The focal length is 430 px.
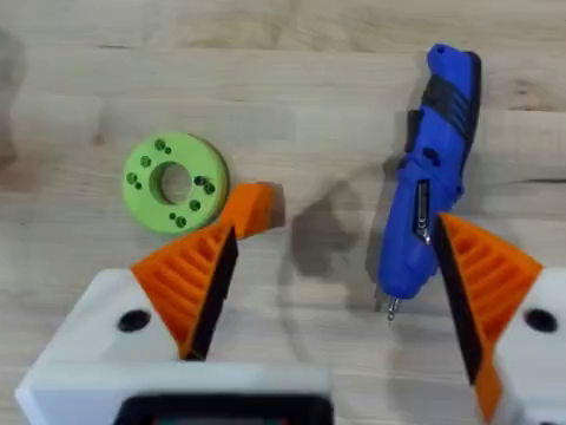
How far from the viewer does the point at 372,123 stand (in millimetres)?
368

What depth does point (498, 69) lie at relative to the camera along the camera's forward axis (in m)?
0.35

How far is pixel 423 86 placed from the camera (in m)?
0.36

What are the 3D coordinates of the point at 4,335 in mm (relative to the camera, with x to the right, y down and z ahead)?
(-263, 117, 438)

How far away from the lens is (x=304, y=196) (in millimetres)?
381

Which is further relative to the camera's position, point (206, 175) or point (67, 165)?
point (67, 165)

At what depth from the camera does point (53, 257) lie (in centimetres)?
42.5

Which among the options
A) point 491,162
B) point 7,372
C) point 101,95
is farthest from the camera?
point 7,372

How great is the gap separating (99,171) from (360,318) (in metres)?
0.27

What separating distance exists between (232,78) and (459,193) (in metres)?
0.22

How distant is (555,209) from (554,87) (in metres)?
0.10

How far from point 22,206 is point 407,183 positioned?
35.3 centimetres

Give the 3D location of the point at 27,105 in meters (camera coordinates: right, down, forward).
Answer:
(-0.236, -0.100, 0.424)

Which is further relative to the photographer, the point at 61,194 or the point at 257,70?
the point at 61,194

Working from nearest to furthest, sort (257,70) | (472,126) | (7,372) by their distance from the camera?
(472,126)
(257,70)
(7,372)

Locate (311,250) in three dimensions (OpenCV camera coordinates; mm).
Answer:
(26, 34, 382)

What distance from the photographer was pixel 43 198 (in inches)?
16.71

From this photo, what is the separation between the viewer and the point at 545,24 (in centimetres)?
34.0

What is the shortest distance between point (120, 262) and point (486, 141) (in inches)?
13.56

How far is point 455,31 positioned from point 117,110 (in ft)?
1.01

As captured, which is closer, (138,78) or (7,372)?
(138,78)

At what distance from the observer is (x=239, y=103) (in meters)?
0.39

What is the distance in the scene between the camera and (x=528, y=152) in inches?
13.63
